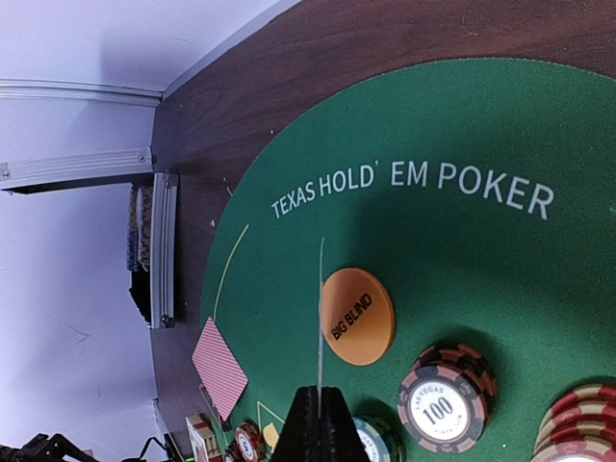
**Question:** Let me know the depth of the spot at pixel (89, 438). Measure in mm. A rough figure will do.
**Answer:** approx. 579 millimeters

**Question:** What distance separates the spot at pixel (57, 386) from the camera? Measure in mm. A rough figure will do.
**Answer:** approx. 531 millimeters

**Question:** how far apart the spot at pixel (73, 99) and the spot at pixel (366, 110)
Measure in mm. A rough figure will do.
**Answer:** approx. 635 millimeters

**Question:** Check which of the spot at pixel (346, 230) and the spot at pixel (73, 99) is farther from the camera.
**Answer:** the spot at pixel (73, 99)

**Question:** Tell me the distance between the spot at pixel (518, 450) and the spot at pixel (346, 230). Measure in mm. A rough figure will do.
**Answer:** approx. 129 millimeters

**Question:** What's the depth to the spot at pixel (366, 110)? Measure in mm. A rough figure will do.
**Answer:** approx. 150 millimeters

